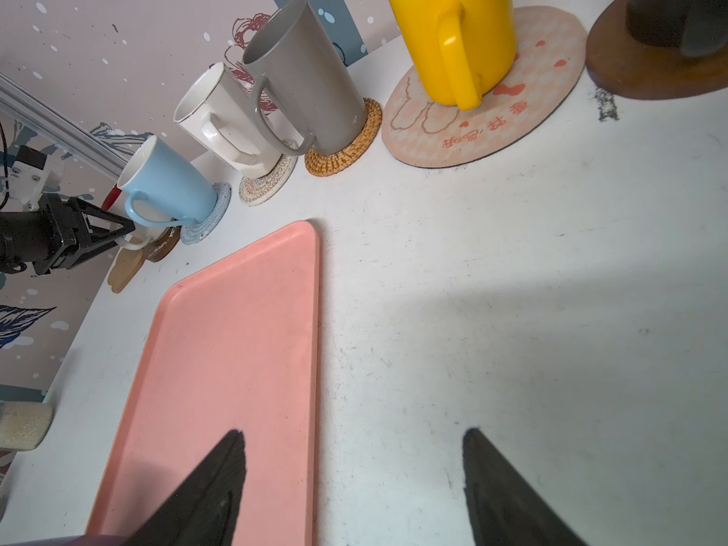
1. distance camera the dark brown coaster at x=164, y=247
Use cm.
48.7 cm
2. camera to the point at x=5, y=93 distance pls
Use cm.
54.9 cm
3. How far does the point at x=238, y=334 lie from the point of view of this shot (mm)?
309 mm
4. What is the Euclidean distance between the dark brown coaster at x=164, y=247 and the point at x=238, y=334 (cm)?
28.4 cm
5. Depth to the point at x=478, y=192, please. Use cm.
23.5 cm
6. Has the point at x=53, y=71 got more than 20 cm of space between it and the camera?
Yes
